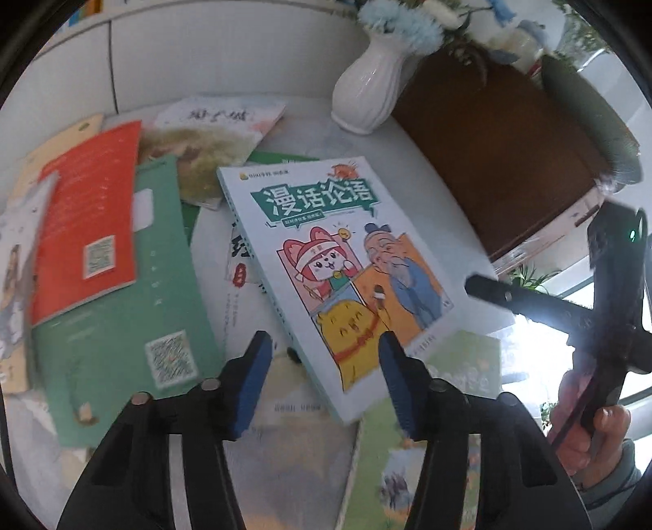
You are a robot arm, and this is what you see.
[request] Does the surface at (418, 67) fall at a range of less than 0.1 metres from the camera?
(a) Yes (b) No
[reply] b
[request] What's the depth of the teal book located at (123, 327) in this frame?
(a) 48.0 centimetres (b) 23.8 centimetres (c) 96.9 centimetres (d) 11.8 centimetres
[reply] d
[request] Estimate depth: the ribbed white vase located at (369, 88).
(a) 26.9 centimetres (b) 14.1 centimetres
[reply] a
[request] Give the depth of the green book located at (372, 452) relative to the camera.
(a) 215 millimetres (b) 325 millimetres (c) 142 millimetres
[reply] c
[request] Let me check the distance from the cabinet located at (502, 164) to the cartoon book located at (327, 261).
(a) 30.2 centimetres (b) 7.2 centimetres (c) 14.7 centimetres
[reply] a
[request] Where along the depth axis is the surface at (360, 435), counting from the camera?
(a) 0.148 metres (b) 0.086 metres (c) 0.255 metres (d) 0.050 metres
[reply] a
